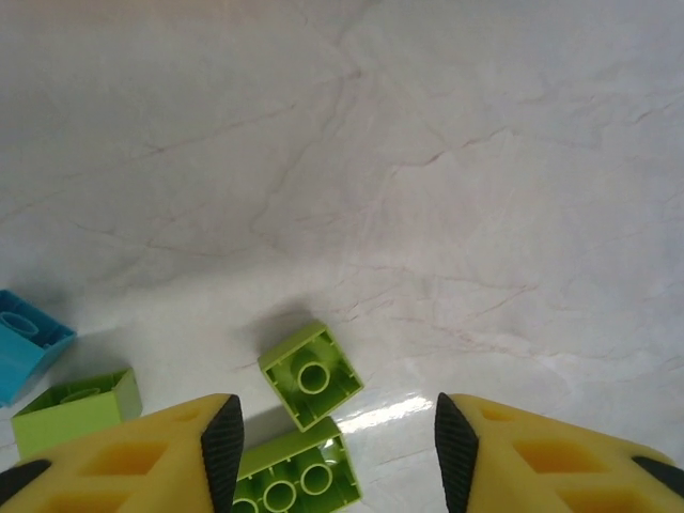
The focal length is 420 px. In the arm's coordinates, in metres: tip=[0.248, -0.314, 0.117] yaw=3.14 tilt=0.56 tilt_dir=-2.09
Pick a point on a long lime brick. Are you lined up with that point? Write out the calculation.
Long lime brick: at (297, 479)
Where the gripper would land: (278, 349)
Error right in the image ≈ 0.007 m
Error up in the image ≈ -0.053 m
Image right, in the arm's axes = (cos(yaw), sin(yaw)) = (cos(3.14), sin(3.14)) = (-1.000, 0.002)
Image up, in the arm's axes = (-sin(yaw), cos(yaw)) = (-0.002, -1.000)
Move = error right × image right + error up × image up = 0.007 × (-1.000, 0.002) + (-0.053) × (-0.002, -1.000) = (-0.007, 0.053) m
Goal = tip + move = (0.248, -0.314) + (-0.007, 0.053) = (0.241, -0.261) m
Distance to move = √((-0.007)² + 0.053²) = 0.053 m
Lined up (within 0.02 m)? 0.053 ≥ 0.02, so no
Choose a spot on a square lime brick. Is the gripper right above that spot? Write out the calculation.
Square lime brick: at (311, 374)
Where the gripper would land: (278, 349)
Error right in the image ≈ 0.015 m
Error up in the image ≈ -0.012 m
Image right, in the arm's axes = (cos(yaw), sin(yaw)) = (cos(3.14), sin(3.14)) = (-1.000, 0.002)
Image up, in the arm's axes = (-sin(yaw), cos(yaw)) = (-0.002, -1.000)
Move = error right × image right + error up × image up = 0.015 × (-1.000, 0.002) + (-0.012) × (-0.002, -1.000) = (-0.015, 0.012) m
Goal = tip + move = (0.248, -0.314) + (-0.015, 0.012) = (0.233, -0.302) m
Distance to move = √((-0.015)² + 0.012²) = 0.019 m
Lined up (within 0.02 m)? 0.019 < 0.02, so yes
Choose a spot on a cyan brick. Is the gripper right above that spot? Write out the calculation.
Cyan brick: at (27, 340)
Where the gripper would land: (278, 349)
Error right in the image ≈ -0.084 m
Error up in the image ≈ 0.011 m
Image right, in the arm's axes = (cos(yaw), sin(yaw)) = (cos(3.14), sin(3.14)) = (-1.000, 0.002)
Image up, in the arm's axes = (-sin(yaw), cos(yaw)) = (-0.002, -1.000)
Move = error right × image right + error up × image up = -0.084 × (-1.000, 0.002) + 0.011 × (-0.002, -1.000) = (0.084, -0.011) m
Goal = tip + move = (0.248, -0.314) + (0.084, -0.011) = (0.332, -0.325) m
Distance to move = √(0.084² + (-0.011)²) = 0.085 m
Lined up (within 0.02 m)? 0.085 ≥ 0.02, so no
